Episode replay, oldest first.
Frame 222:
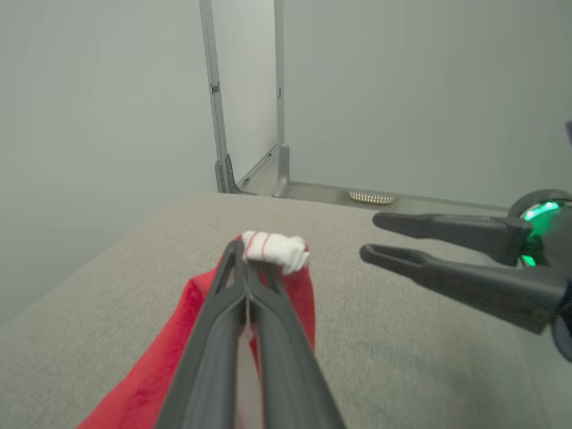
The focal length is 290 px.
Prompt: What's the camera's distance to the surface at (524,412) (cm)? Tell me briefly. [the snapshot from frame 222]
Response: It's 23.4 centimeters away.

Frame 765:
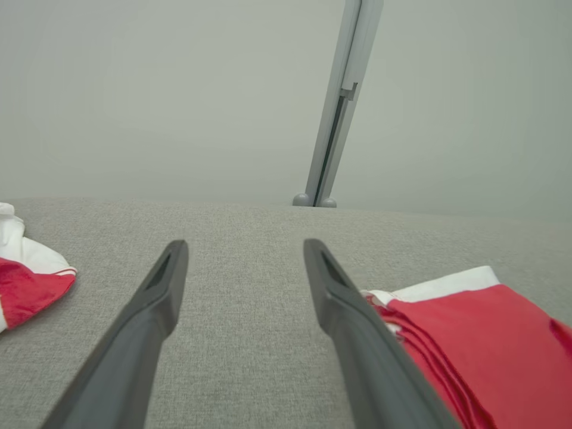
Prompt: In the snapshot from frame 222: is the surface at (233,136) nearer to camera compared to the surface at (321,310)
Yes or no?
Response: No

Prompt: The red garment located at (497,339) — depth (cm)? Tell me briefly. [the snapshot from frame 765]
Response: About 16.6 centimeters.

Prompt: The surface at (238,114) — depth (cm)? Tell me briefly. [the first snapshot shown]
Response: The depth is 123.6 centimeters.

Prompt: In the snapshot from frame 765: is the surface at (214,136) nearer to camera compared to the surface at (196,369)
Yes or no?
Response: No

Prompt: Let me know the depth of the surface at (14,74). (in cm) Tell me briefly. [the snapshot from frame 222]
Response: Roughly 45.3 centimeters.

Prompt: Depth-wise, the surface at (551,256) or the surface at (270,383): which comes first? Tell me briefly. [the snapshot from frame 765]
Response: I'd say the surface at (270,383).

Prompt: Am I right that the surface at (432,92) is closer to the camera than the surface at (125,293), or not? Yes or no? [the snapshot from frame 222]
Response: No

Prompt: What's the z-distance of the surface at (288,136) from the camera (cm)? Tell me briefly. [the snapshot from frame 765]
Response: The camera is 66.8 centimeters from the surface at (288,136).

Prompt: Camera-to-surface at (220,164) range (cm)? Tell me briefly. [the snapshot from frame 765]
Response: Around 67.3 centimeters.

